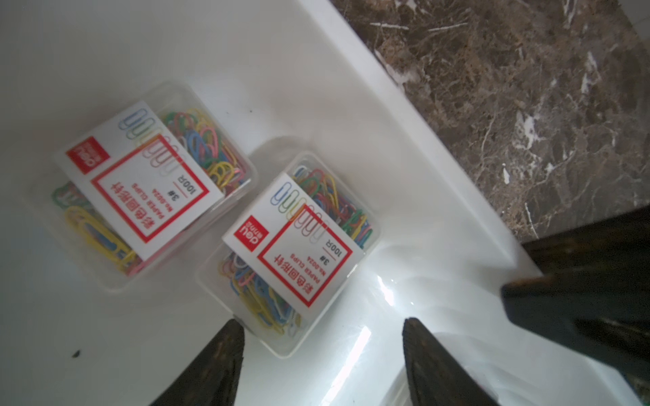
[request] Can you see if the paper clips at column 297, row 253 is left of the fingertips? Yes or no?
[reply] Yes.
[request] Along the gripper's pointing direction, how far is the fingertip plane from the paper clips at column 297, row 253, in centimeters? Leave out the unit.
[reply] 1.4
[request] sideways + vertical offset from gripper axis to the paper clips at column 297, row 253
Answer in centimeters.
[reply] left by 1.0; up by 2.7
